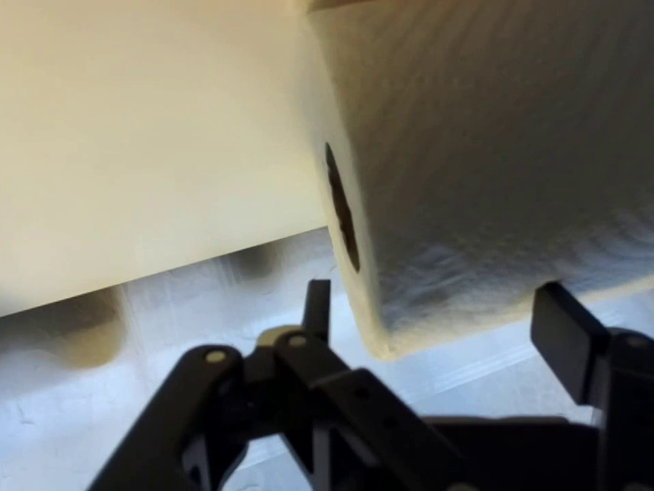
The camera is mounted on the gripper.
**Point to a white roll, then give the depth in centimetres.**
(536, 157), 13cm

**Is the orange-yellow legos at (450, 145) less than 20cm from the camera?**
I don't see the orange-yellow legos anywhere in the frame.

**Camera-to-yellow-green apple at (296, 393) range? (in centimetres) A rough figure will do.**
I don't see a yellow-green apple.

